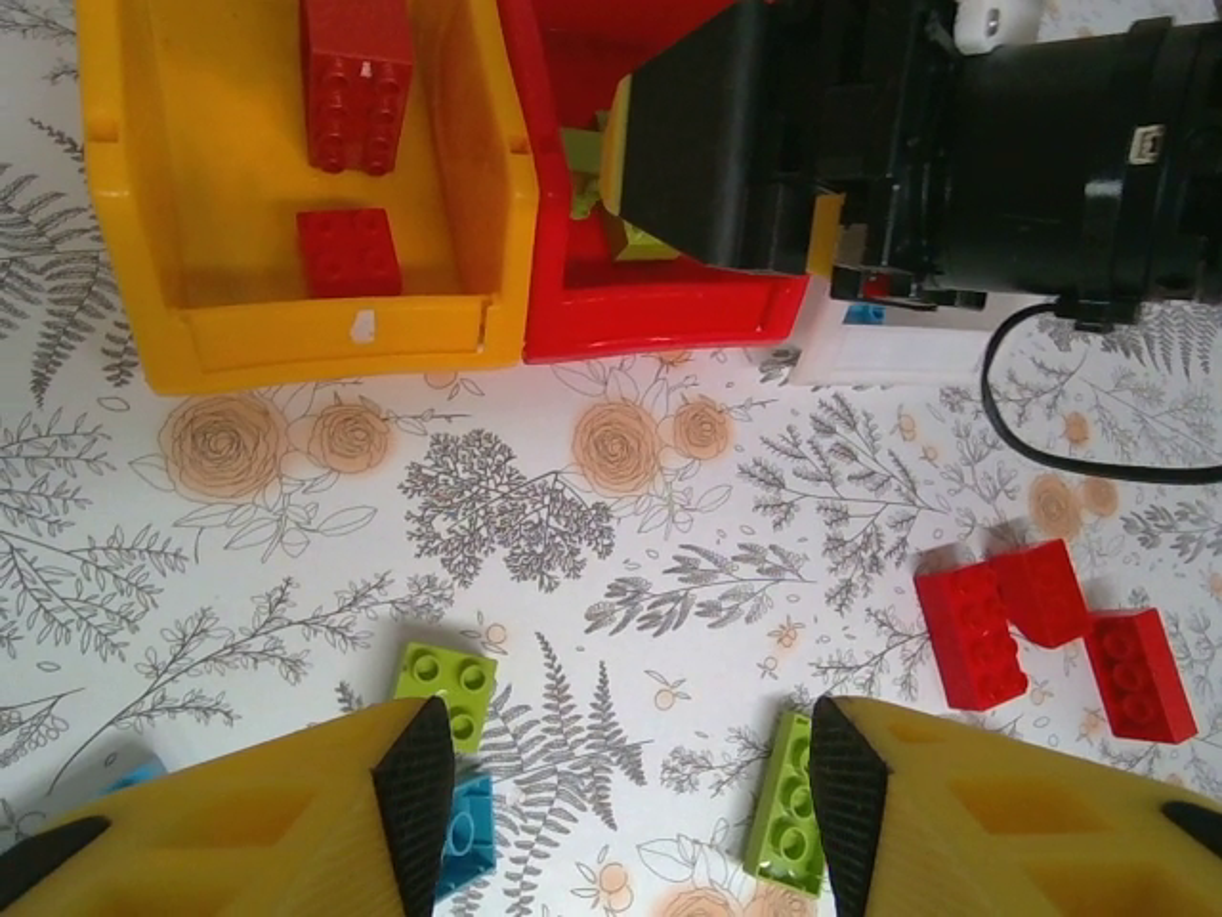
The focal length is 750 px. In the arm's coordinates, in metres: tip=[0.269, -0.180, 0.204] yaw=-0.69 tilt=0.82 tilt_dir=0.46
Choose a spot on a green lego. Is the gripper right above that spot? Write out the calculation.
Green lego: pixel (434, 669)
Spot straight below the gripper: (413, 695)
Offset right in the image ≈ 0.003 m
Offset up in the image ≈ 0.009 m
Image right, in the arm's axes = (cos(yaw), sin(yaw)) = (cos(-0.69), sin(-0.69)) = (0.771, -0.637)
Image up, in the arm's axes = (-sin(yaw), cos(yaw)) = (0.637, 0.771)
Move = offset right × image right + offset up × image up = 0.003 × (0.771, -0.637) + 0.009 × (0.637, 0.771) = (0.008, 0.005) m
Target = tip + move = (0.269, -0.180) + (0.008, 0.005) = (0.277, -0.175) m
Distance to move = √(0.008² + 0.005²) = 0.009 m
Lined up (within 0.02 m)? 0.009 < 0.02, so yes
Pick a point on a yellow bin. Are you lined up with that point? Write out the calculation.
Yellow bin: pixel (201, 176)
Spot straight below the gripper: (413, 695)
Offset right in the image ≈ -0.089 m
Offset up in the image ≈ 0.183 m
Image right, in the arm's axes = (cos(yaw), sin(yaw)) = (cos(-0.69), sin(-0.69)) = (0.771, -0.637)
Image up, in the arm's axes = (-sin(yaw), cos(yaw)) = (0.637, 0.771)
Move = offset right × image right + offset up × image up = -0.089 × (0.771, -0.637) + 0.183 × (0.637, 0.771) = (0.048, 0.198) m
Target = tip + move = (0.269, -0.180) + (0.048, 0.198) = (0.317, 0.018) m
Distance to move = √(0.048² + 0.198²) = 0.204 m
Lined up (within 0.02 m)? 0.204 ≥ 0.02, so no
